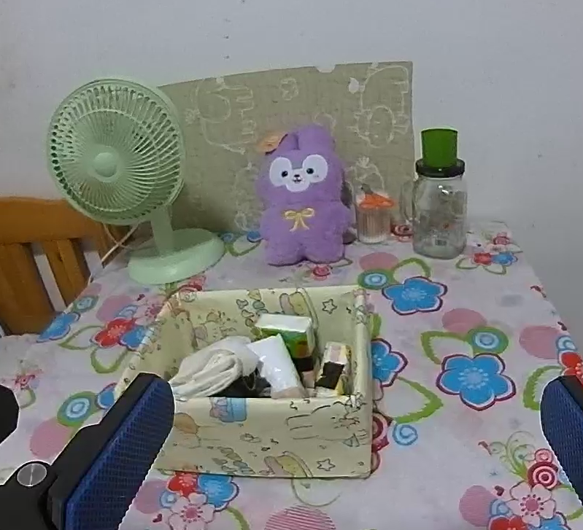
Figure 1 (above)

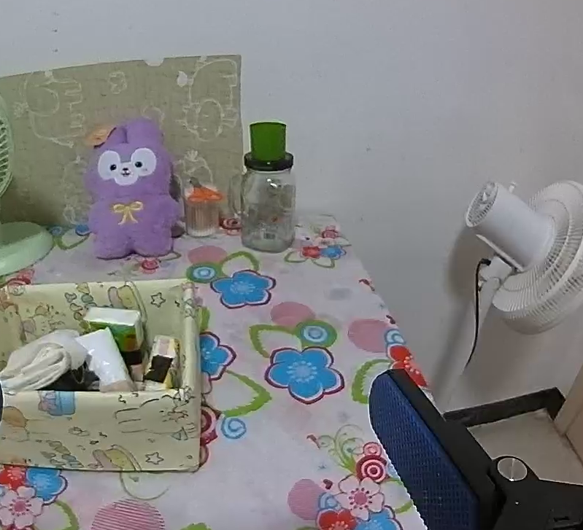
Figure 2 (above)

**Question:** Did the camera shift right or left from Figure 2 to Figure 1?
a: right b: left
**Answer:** b: left

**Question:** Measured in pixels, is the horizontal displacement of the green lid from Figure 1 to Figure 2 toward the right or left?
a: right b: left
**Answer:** b: left

